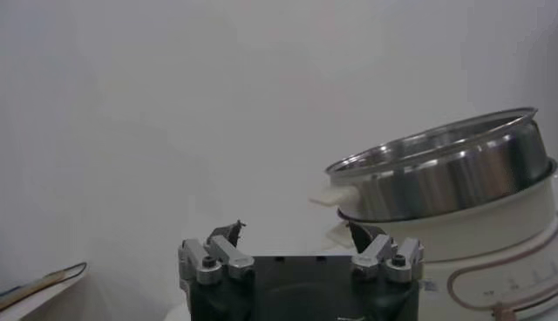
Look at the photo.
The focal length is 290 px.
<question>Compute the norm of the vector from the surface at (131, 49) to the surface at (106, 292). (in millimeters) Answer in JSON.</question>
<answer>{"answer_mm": 578}</answer>
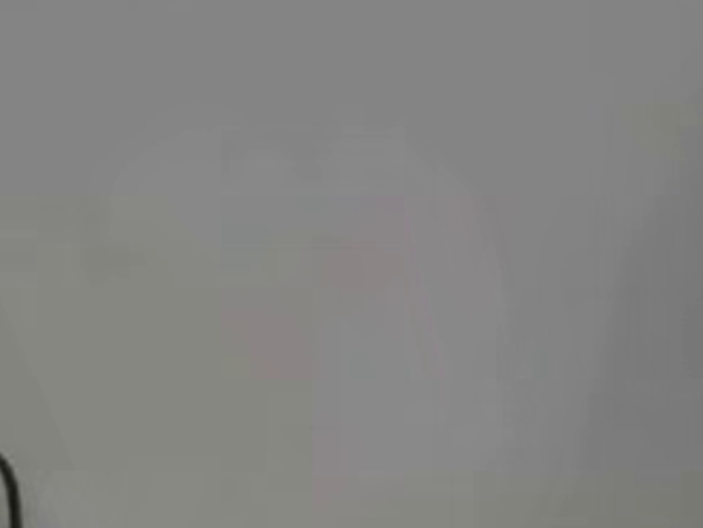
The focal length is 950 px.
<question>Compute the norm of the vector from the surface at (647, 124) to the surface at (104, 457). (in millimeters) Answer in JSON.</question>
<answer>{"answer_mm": 391}</answer>
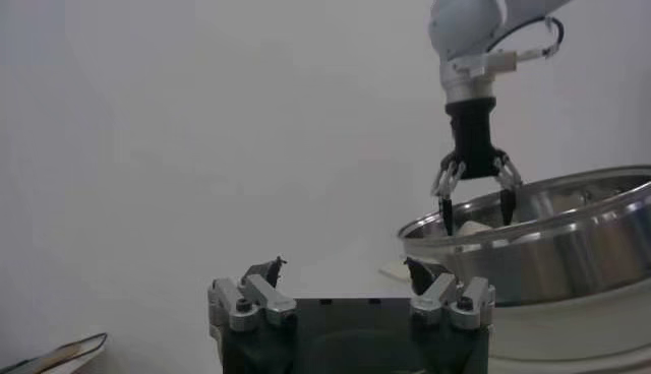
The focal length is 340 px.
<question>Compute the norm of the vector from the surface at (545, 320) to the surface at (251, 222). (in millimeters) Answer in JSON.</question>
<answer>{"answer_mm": 514}</answer>
